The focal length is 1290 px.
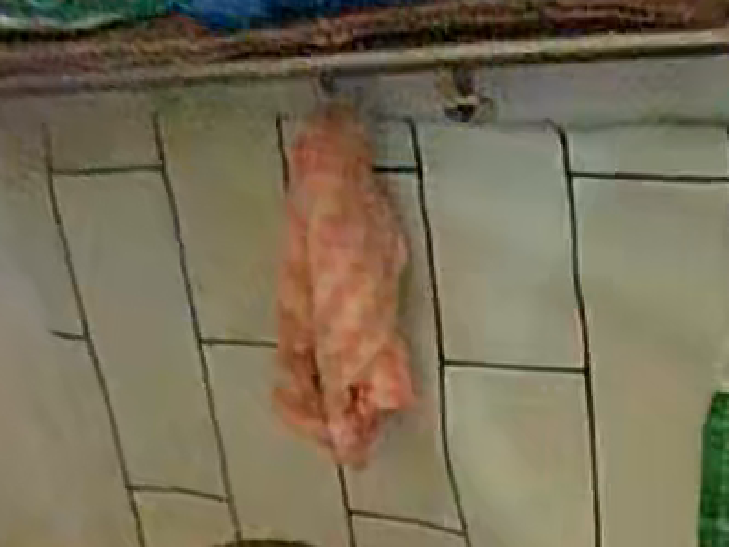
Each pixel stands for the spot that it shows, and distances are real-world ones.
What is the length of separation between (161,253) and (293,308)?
0.456ft

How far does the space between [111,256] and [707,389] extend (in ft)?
1.121

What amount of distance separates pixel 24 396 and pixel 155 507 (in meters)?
0.104

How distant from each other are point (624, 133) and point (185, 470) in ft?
1.159

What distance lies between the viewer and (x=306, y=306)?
599 millimetres

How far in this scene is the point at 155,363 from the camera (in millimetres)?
752

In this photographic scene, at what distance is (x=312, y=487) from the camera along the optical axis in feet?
2.439

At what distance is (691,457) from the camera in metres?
0.589

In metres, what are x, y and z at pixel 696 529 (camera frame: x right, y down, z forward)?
(0.156, 0.120, 0.599)

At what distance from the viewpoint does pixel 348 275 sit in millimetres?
585

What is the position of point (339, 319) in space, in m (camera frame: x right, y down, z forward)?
(-0.011, 0.021, 0.589)

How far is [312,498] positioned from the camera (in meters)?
0.743

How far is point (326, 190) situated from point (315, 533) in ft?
0.815

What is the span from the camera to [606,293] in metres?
0.591

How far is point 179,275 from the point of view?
0.720 m

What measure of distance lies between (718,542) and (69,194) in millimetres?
390

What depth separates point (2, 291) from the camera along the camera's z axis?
0.760 meters

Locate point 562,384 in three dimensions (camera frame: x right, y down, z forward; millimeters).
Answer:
(96, 53, 620)
